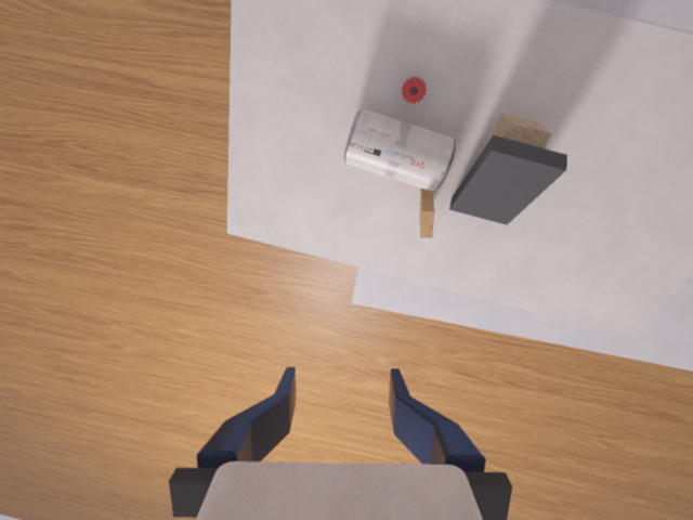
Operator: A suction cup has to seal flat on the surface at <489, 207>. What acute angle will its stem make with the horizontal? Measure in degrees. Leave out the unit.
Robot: 56
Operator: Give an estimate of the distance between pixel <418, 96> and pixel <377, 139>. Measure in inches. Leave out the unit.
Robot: 3
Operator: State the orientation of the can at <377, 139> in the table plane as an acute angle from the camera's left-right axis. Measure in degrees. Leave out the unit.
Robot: 15
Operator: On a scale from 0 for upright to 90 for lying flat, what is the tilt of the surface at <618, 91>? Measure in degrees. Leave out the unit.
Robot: 90
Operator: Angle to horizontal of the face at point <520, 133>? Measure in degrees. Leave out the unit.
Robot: 0
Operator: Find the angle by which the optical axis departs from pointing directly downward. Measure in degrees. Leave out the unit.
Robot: 34
